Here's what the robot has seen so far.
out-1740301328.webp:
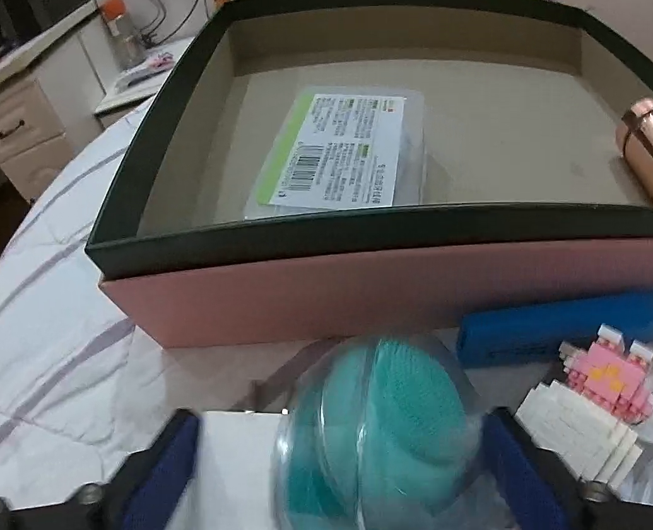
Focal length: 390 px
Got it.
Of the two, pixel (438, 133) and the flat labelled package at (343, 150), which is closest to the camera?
The flat labelled package at (343, 150).
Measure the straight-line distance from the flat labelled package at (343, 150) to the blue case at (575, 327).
103 millimeters.
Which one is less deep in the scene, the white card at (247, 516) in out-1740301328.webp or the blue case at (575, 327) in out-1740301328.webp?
The white card.
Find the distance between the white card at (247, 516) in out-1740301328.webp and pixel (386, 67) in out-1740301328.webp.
264 millimeters.
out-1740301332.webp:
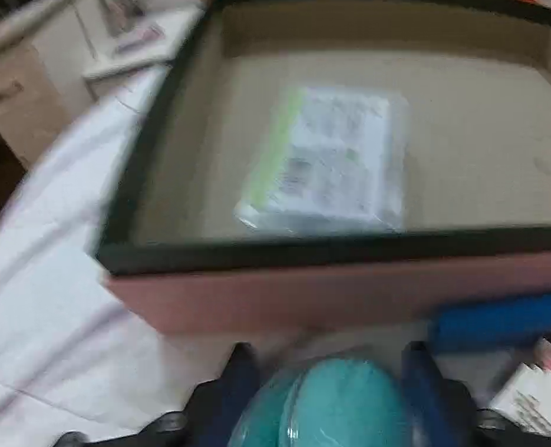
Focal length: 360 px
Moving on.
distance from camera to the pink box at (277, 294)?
111 millimeters.
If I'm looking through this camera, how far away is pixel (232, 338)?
136 millimeters.
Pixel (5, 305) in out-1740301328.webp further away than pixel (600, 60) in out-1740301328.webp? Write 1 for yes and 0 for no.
0
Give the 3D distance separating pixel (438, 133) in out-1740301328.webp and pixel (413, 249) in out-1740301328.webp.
120 millimeters.
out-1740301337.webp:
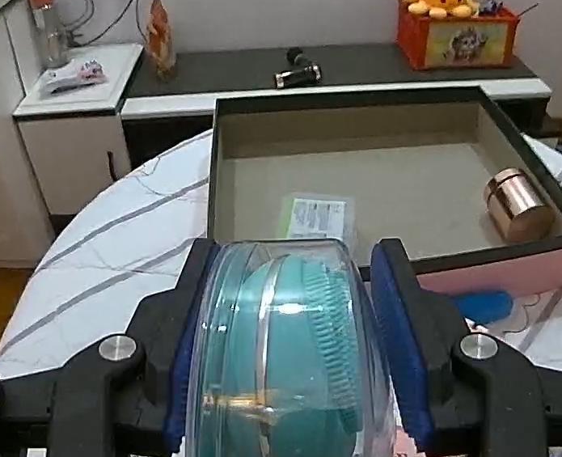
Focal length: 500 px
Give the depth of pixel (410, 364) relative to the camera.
80 millimeters.
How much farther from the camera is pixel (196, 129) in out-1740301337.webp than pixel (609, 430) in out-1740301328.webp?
1133 millimeters.
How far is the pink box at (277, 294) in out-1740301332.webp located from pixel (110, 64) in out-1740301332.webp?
1103 millimeters.
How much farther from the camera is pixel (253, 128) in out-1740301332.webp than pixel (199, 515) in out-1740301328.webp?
119 millimeters.
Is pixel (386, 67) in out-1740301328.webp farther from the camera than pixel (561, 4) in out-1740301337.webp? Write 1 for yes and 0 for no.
0
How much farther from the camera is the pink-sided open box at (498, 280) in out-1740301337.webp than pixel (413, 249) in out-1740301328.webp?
234 millimeters.
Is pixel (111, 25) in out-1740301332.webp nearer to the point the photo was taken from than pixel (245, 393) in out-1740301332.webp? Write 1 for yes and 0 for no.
0
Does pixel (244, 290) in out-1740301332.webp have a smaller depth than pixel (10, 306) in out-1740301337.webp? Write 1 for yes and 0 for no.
1
